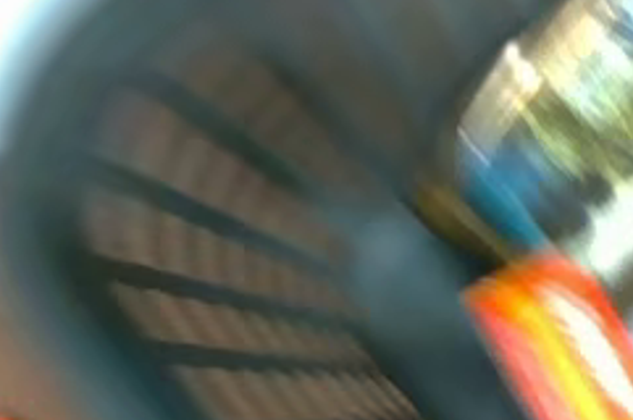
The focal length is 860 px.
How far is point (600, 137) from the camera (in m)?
0.37
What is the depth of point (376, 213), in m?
0.45
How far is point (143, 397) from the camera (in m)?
0.24
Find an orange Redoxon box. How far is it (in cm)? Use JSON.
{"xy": [576, 374], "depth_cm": 27.1}
